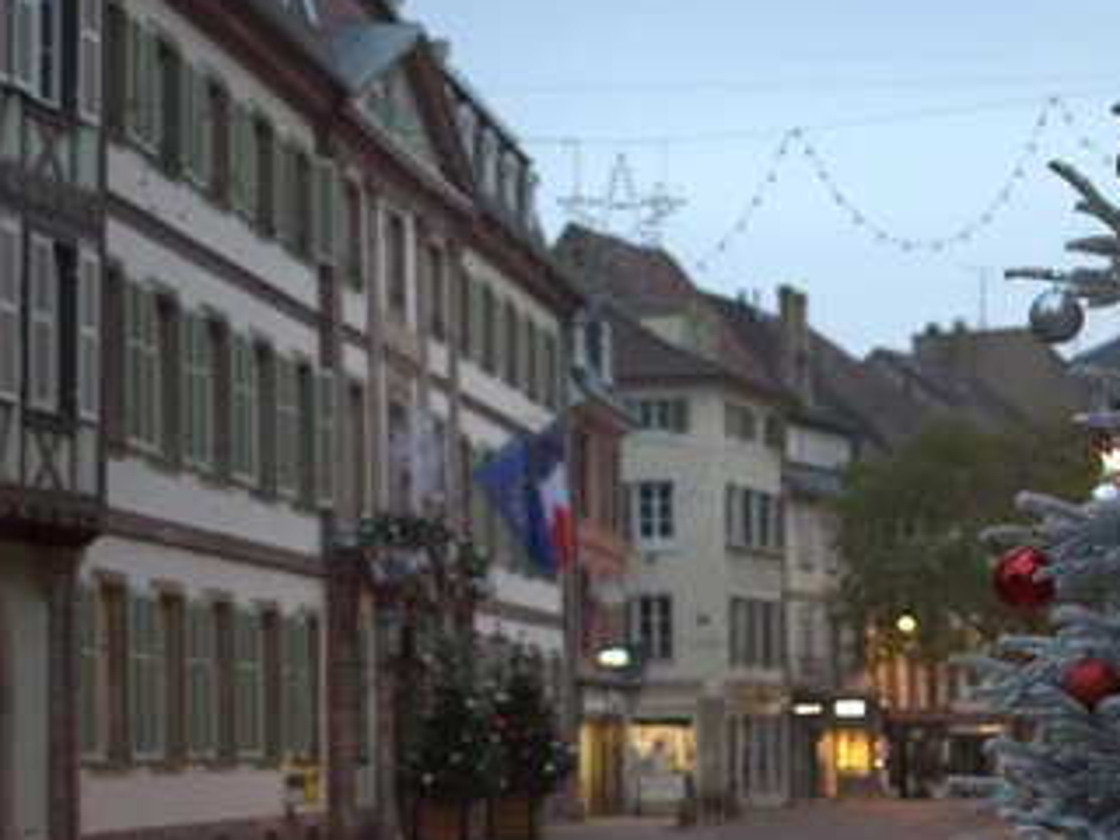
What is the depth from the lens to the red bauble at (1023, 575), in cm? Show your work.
Edges: (1023, 545), (1024, 613)
Actual size parallel to the image plane ≈ 15.4 cm
Size in pixels = √((1024 - 1023)² + (613 - 545)²) = 68 px
Focal length ≈ 3170 px
Depth = focal length · actual size / size in pixels = 3170 · 15.4 / 68 = 717.9 cm
